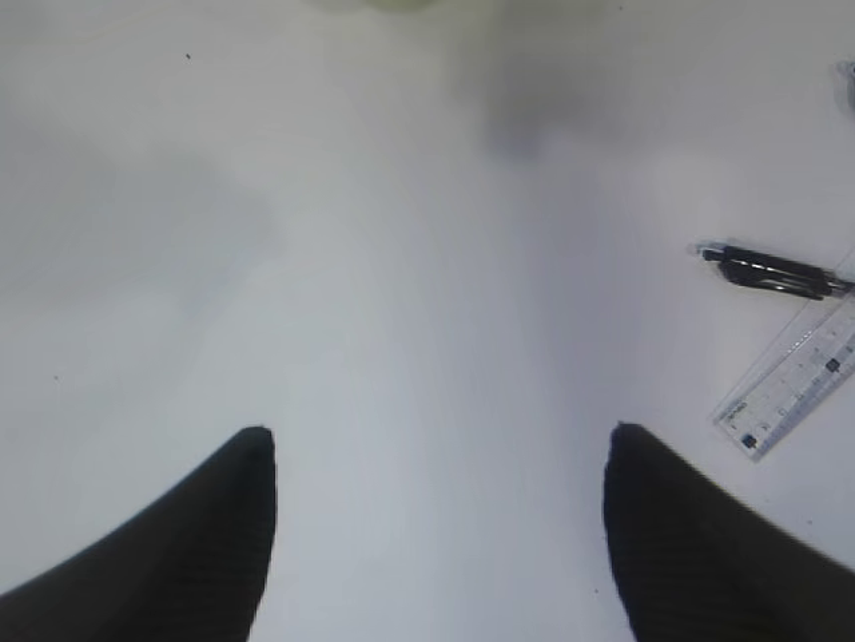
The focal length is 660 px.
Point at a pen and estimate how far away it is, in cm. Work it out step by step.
Location: (746, 268)
Edges: (700, 256), (846, 293)
Span in pixels = √((846 − 700)² + (293 − 256)²) = 151 px
True span ≈ 6.8 cm
Distance from the camera = focal length × true span ÷ span in pixels = 660 × 6.8 ÷ 151 = 29.7 cm
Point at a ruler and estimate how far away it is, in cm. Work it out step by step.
Location: (779, 395)
Edges: (778, 352), (822, 399)
Span in pixels = √((822 − 778)² + (399 − 352)²) = 64 px
True span ≈ 3.0 cm
Distance from the camera = focal length × true span ÷ span in pixels = 660 × 3.0 ÷ 64 = 30.9 cm
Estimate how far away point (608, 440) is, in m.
0.307
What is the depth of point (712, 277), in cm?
30.1
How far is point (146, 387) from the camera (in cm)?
30.6
